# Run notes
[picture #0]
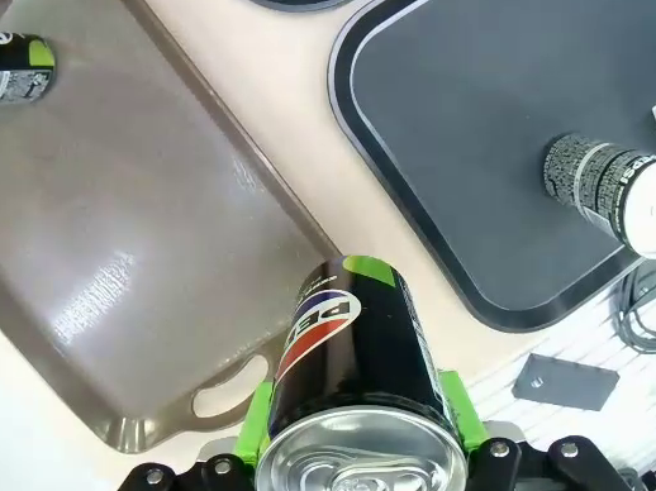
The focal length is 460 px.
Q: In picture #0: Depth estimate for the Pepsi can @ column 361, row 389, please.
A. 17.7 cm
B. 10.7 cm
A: B.
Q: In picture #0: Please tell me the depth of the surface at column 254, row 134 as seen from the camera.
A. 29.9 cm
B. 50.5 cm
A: A.
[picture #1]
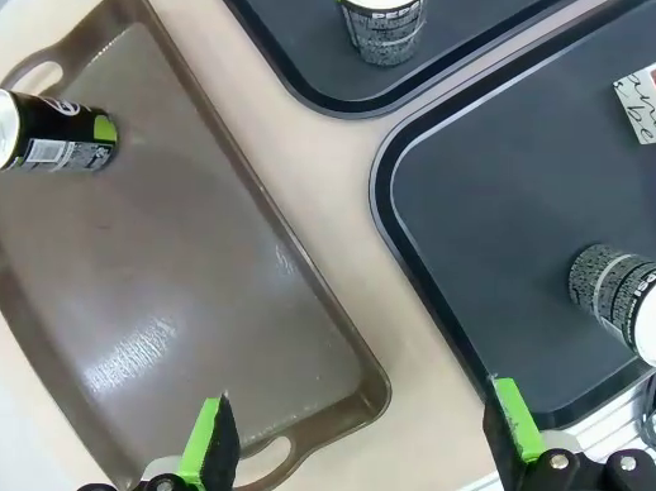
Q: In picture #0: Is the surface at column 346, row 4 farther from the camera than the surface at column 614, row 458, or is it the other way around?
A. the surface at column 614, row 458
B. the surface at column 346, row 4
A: A.
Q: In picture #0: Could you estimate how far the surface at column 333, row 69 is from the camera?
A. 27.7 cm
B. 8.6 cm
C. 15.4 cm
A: A.
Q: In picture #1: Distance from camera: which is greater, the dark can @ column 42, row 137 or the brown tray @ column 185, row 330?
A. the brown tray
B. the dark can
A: A.
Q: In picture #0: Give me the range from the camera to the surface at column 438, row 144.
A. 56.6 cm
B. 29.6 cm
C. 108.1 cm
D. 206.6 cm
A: B.
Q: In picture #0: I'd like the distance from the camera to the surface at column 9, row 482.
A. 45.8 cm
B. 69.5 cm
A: A.
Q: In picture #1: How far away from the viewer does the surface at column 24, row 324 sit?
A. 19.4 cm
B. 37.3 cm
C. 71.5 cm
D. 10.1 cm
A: B.
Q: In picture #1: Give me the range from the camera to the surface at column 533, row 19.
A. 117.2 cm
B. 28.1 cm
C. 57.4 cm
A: B.
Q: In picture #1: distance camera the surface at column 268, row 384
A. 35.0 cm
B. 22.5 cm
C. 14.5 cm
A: A.
